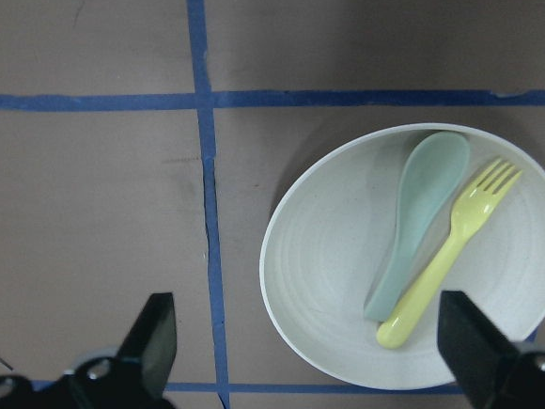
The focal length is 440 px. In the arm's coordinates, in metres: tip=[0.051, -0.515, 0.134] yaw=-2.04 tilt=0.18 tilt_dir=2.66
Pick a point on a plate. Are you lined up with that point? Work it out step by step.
Plate: at (326, 247)
Where the gripper would land: (297, 190)
Offset right in the picture ≈ 0.020 m
Offset up in the picture ≈ -0.051 m
Picture right, in the arm's axes = (cos(yaw), sin(yaw)) = (cos(-2.04), sin(-2.04)) = (-0.452, -0.892)
Picture up, in the arm's axes = (-sin(yaw), cos(yaw)) = (0.892, -0.452)
Move = offset right * picture right + offset up * picture up = 0.020 * (-0.452, -0.892) + (-0.051) * (0.892, -0.452) = (-0.055, 0.005) m
Target = tip + move = (0.051, -0.515) + (-0.055, 0.005) = (-0.004, -0.510) m
Distance to move = sqrt((-0.055)^2 + 0.005^2) = 0.055 m
Lined up (within 0.02 m)? 0.055 >= 0.02, so no
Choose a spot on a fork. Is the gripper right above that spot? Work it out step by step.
Fork: at (472, 208)
Where the gripper would land: (297, 190)
Offset right in the picture ≈ 0.111 m
Offset up in the picture ≈ -0.019 m
Picture right, in the arm's axes = (cos(yaw), sin(yaw)) = (cos(-2.04), sin(-2.04)) = (-0.452, -0.892)
Picture up, in the arm's axes = (-sin(yaw), cos(yaw)) = (0.892, -0.452)
Move = offset right * picture right + offset up * picture up = 0.111 * (-0.452, -0.892) + (-0.019) * (0.892, -0.452) = (-0.067, -0.090) m
Target = tip + move = (0.051, -0.515) + (-0.067, -0.090) = (-0.016, -0.605) m
Distance to move = sqrt((-0.067)^2 + (-0.090)^2) = 0.112 m
Lined up (within 0.02 m)? 0.112 >= 0.02, so no
